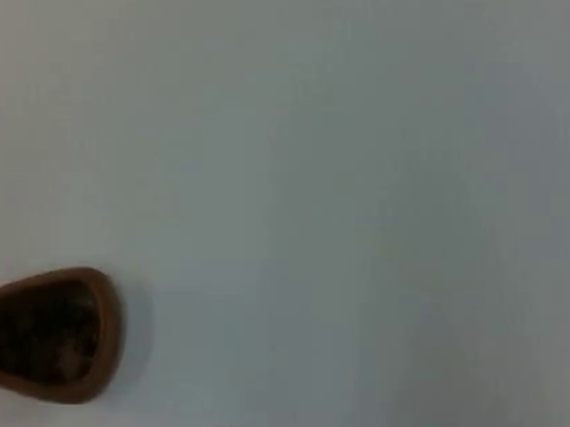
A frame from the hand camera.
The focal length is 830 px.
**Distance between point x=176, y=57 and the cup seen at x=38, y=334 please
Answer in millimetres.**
203 millimetres

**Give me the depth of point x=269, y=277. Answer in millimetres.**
485 millimetres

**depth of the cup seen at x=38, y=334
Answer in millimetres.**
472 millimetres

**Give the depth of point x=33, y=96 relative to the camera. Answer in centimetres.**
55.0 centimetres

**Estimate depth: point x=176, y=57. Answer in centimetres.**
55.5 centimetres

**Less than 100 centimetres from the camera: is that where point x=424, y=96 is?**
yes

